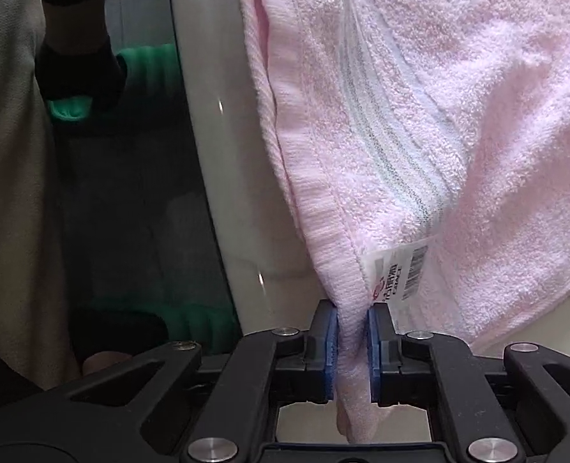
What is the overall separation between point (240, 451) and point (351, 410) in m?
0.07

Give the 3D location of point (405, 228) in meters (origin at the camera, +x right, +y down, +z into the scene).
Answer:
(0.035, -0.001, 0.137)

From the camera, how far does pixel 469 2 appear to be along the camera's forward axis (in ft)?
0.69

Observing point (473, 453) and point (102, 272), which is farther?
point (102, 272)

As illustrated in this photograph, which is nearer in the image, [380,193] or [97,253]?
[380,193]

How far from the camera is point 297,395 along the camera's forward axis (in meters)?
0.10

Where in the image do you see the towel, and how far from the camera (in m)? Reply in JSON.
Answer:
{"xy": [484, 37], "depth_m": 0.207}

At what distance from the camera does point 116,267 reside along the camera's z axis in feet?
2.19

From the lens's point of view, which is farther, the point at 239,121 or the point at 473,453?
the point at 239,121

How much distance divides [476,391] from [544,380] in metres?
0.01

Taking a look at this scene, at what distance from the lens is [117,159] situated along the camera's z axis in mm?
689

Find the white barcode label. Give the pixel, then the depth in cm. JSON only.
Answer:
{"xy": [397, 275], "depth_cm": 14.0}

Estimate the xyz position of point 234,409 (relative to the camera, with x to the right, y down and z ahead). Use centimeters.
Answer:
(-0.8, 2.7, 7.0)

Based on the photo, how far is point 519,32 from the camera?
20.8cm

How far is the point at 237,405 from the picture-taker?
7.1cm

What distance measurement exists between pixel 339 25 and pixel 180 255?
56.1 centimetres

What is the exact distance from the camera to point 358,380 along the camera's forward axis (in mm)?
125

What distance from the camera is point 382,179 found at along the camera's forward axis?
0.14 m
